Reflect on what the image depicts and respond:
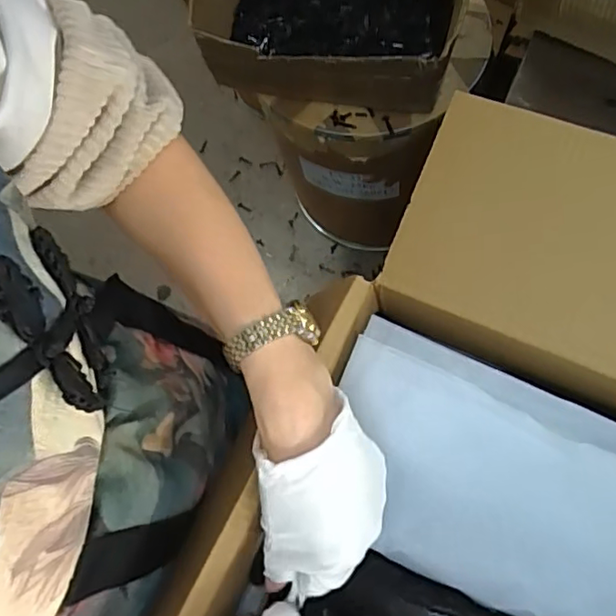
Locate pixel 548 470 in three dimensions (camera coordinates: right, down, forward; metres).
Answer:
(0.157, 0.104, 0.362)

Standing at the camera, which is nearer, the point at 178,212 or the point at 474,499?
the point at 178,212

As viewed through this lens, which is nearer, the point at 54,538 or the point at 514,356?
the point at 54,538

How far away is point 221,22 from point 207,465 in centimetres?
86.4

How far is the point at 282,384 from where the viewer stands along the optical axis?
0.322 meters

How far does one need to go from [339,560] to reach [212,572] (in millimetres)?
82

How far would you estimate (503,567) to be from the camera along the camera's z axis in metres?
0.377

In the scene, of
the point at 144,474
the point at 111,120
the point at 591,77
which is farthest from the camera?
the point at 591,77

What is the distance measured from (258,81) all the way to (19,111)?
730 millimetres

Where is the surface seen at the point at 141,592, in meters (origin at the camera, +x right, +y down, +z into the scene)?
(-0.101, 0.177, 0.409)

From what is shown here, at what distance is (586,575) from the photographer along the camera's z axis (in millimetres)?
355

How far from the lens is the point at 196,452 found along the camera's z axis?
1.478 ft

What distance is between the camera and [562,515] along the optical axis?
360 millimetres

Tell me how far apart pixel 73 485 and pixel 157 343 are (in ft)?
0.688

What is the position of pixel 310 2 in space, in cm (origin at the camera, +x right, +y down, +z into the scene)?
(0.4, -56.0, 96.2)

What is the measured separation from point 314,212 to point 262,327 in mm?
1112

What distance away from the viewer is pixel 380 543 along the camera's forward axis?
15.83 inches

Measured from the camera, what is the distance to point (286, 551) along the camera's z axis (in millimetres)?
348

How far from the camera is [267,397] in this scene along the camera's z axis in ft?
1.057

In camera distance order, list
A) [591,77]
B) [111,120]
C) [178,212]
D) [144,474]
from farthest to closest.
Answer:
1. [591,77]
2. [144,474]
3. [178,212]
4. [111,120]

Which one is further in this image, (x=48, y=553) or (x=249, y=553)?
(x=249, y=553)

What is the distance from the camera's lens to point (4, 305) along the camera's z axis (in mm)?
199

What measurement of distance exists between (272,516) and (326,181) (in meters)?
0.850
